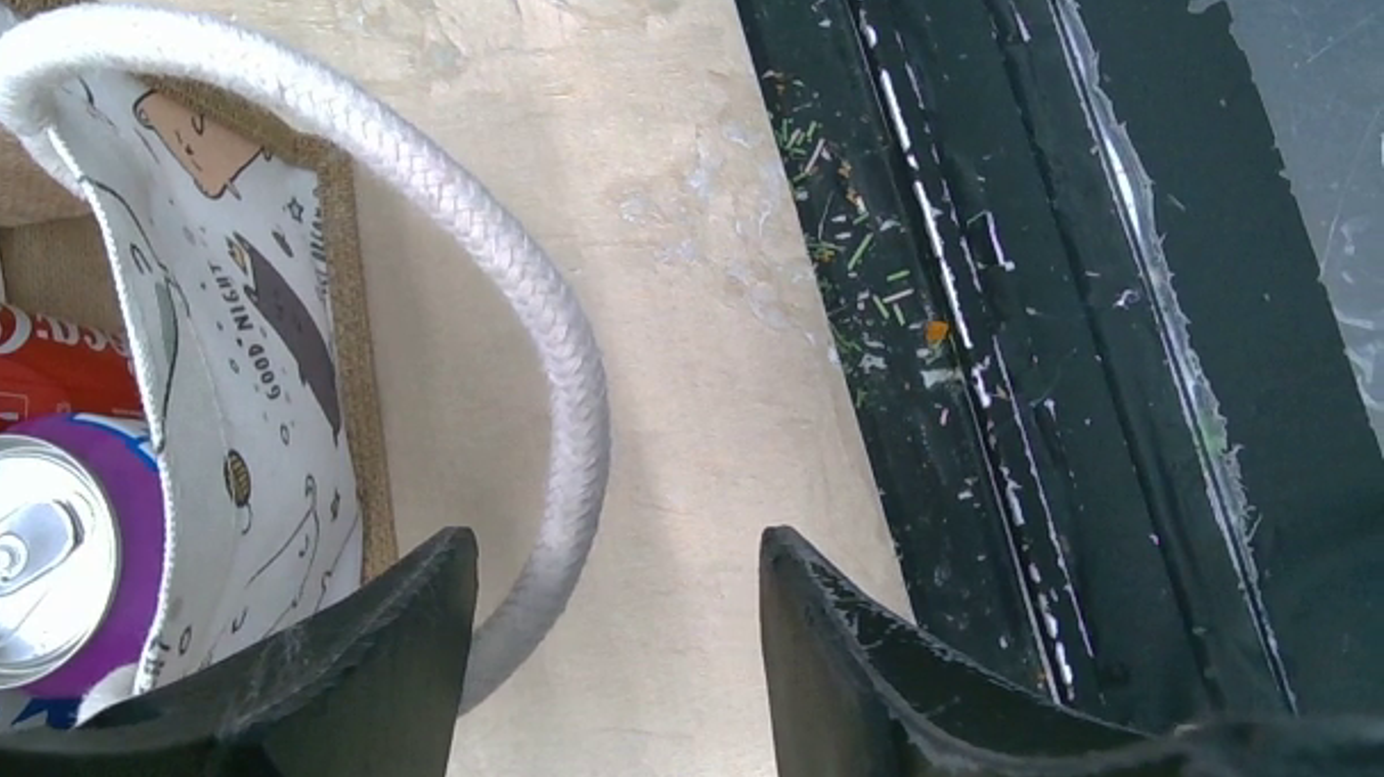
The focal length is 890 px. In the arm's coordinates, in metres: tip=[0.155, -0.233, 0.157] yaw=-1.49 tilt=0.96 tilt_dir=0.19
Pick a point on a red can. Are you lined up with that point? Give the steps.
Red can: at (3, 365)
Going straight down, the gripper lands at: (698, 532)
Offset right in the picture ≈ -0.170 m
Offset up in the picture ≈ 0.043 m
Picture right, in the arm's axes = (cos(yaw), sin(yaw)) = (cos(-1.49), sin(-1.49)) = (0.081, -0.997)
Picture up, in the arm's axes = (-sin(yaw), cos(yaw)) = (0.997, 0.081)
Move = offset right × picture right + offset up × picture up = -0.170 × (0.081, -0.997) + 0.043 × (0.997, 0.081) = (0.029, 0.173) m
Goal = tip + move = (0.155, -0.233) + (0.029, 0.173) = (0.184, -0.060) m
Distance to move = √(0.029² + 0.173²) = 0.175 m
Lined up (within 0.02 m)? 0.175 ≥ 0.02, so no
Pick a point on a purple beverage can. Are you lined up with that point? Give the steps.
Purple beverage can: at (44, 513)
Going straight down, the gripper lands at: (698, 532)
Offset right in the picture ≈ -0.128 m
Offset up in the picture ≈ 0.005 m
Picture right, in the arm's axes = (cos(yaw), sin(yaw)) = (cos(-1.49), sin(-1.49)) = (0.081, -0.997)
Picture up, in the arm's axes = (-sin(yaw), cos(yaw)) = (0.997, 0.081)
Move = offset right × picture right + offset up × picture up = -0.128 × (0.081, -0.997) + 0.005 × (0.997, 0.081) = (-0.005, 0.128) m
Goal = tip + move = (0.155, -0.233) + (-0.005, 0.128) = (0.150, -0.105) m
Distance to move = √((-0.005)² + 0.128²) = 0.128 m
Lined up (within 0.02 m)? 0.128 ≥ 0.02, so no
